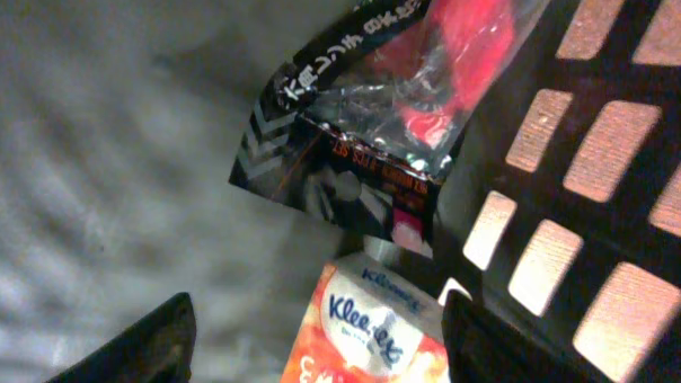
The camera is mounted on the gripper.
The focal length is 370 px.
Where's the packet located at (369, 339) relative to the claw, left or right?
right
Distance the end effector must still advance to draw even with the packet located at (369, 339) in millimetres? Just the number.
13
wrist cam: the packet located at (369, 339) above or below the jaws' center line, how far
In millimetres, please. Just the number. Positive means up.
-26
